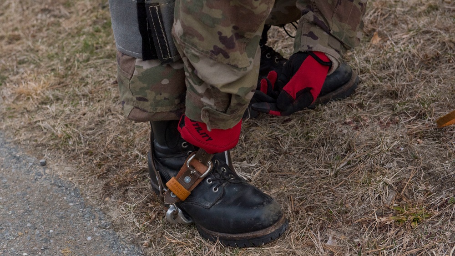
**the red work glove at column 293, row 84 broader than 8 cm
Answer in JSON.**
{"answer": true}

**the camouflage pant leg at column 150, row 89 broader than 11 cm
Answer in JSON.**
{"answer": true}

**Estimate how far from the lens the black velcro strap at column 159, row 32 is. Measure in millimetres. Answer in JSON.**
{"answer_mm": 1117}

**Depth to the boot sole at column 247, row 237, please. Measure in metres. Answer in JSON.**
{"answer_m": 1.205}

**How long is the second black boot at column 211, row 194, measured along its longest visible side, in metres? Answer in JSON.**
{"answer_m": 0.304}

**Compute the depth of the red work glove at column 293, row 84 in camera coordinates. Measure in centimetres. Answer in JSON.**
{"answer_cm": 131.1}

